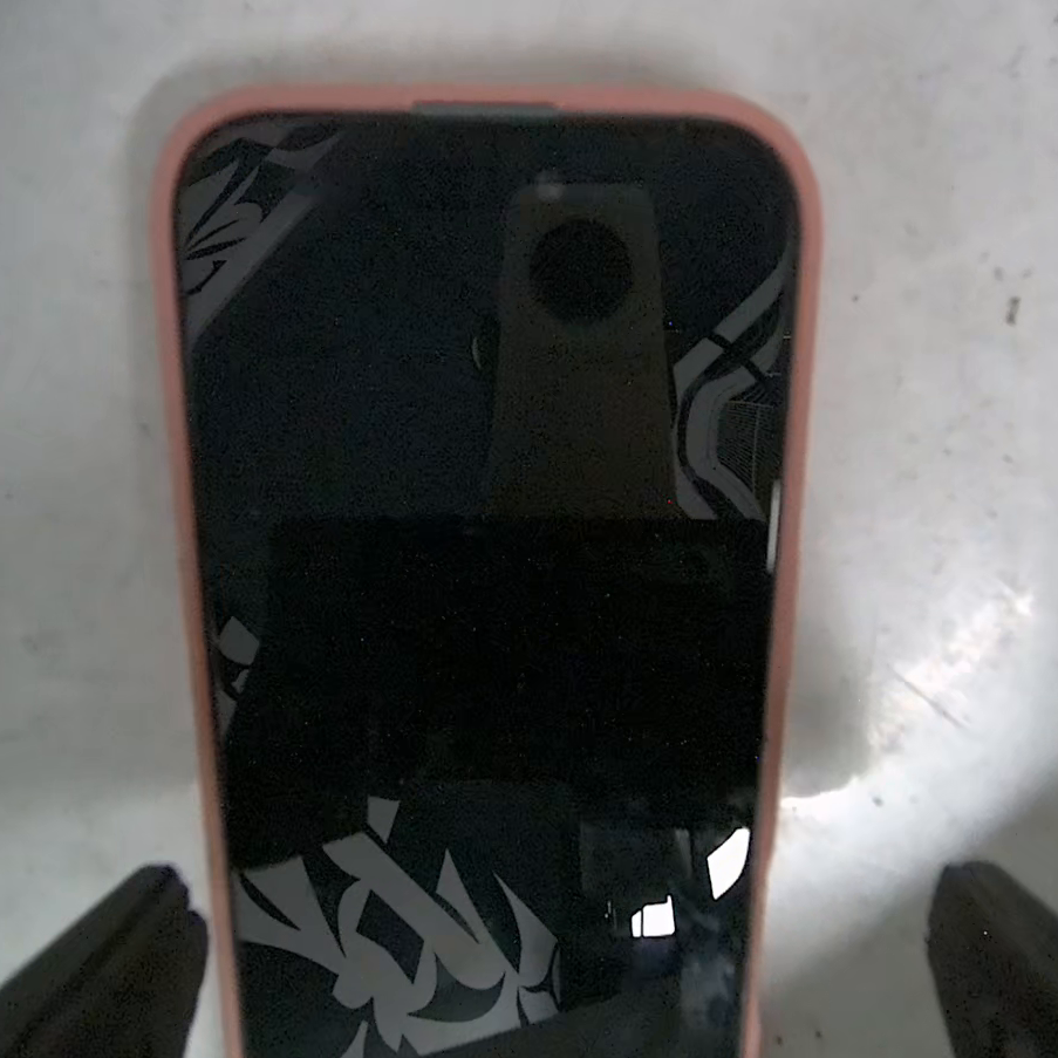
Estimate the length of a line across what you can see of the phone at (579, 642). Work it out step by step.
Physical size ≈ 7.3 cm
Edges: (192, 642), (789, 642)
Apparent size = 789 - 192 = 597 px
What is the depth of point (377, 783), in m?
0.100
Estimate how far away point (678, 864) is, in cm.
10.3
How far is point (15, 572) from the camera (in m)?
0.101
